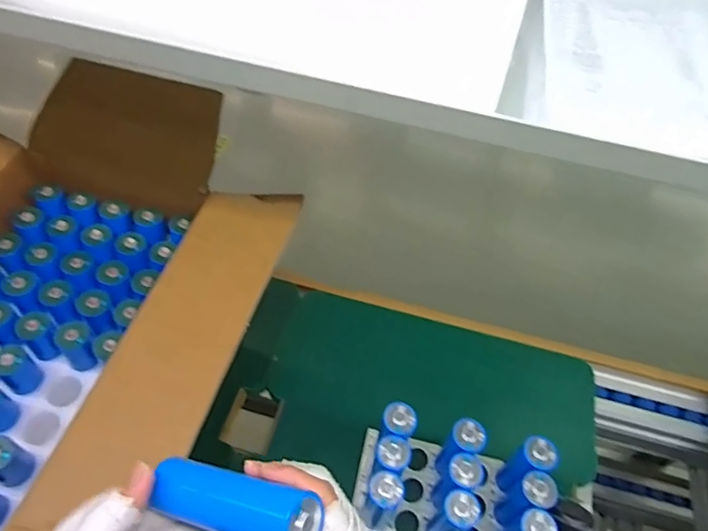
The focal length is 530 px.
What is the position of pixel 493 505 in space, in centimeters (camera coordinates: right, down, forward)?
(18.7, 32.2, 71.4)

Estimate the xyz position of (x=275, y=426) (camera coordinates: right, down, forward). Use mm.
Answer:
(-114, 236, 779)

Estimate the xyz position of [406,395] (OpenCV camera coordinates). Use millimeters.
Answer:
(91, 224, 912)

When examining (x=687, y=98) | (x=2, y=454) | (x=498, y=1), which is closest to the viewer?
(x=687, y=98)

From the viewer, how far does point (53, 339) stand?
66.9cm

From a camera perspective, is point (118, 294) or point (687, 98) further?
point (118, 294)

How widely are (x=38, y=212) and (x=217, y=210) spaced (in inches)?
11.14

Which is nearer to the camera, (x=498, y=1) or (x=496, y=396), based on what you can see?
(x=498, y=1)

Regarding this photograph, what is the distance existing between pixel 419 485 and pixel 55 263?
1.919 ft

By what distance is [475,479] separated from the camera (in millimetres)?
611

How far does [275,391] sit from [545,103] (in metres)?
0.613

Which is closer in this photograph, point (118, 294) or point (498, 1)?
point (498, 1)

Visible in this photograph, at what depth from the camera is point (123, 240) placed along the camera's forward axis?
74.1 cm

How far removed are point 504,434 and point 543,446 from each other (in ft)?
0.678

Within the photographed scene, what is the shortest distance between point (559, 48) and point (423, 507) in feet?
1.899

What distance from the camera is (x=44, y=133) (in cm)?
76.2

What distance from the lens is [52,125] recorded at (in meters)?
0.758

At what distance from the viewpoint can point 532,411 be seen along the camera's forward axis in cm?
85.1

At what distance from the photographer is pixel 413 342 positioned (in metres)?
0.930

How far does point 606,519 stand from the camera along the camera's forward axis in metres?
1.282

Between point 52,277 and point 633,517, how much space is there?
4.432 feet

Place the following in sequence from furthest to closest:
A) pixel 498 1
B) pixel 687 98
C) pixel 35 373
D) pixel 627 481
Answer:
pixel 627 481
pixel 35 373
pixel 498 1
pixel 687 98

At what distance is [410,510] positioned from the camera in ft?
2.347
